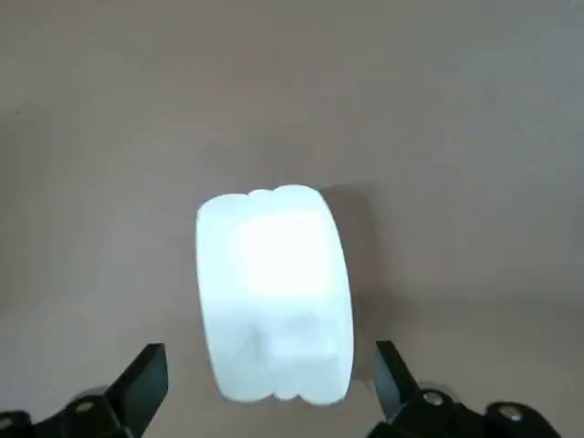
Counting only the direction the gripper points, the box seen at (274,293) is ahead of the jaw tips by 11 cm.
